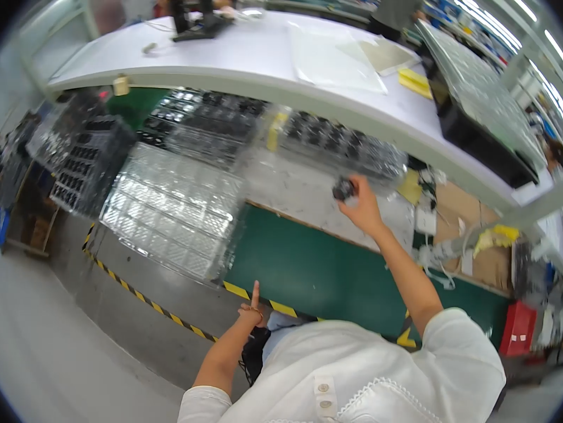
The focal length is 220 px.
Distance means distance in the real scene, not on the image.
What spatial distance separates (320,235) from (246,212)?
24.6 cm

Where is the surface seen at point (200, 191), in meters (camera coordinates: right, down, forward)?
(-0.232, -0.059, 0.590)

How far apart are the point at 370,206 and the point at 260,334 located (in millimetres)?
472

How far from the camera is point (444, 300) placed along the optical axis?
2.107 feet

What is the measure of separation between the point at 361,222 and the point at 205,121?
2.058 feet

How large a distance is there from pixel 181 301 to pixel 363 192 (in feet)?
4.759

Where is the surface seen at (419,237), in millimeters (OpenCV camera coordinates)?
(520, 95, 695)

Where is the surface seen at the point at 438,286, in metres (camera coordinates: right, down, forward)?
(0.624, 0.295, 0.656)

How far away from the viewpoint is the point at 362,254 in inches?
25.50

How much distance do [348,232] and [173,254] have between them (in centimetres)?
52.6

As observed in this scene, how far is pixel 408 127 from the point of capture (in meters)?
0.296

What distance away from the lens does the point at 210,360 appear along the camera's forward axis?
311 mm

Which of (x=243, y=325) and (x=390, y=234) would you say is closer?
(x=390, y=234)

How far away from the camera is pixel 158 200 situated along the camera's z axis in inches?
22.92

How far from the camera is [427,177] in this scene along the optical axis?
797 mm

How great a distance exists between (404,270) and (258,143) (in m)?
0.678

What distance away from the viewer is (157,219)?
56.5 centimetres

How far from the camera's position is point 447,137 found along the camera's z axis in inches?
10.88

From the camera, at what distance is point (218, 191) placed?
1.926 ft
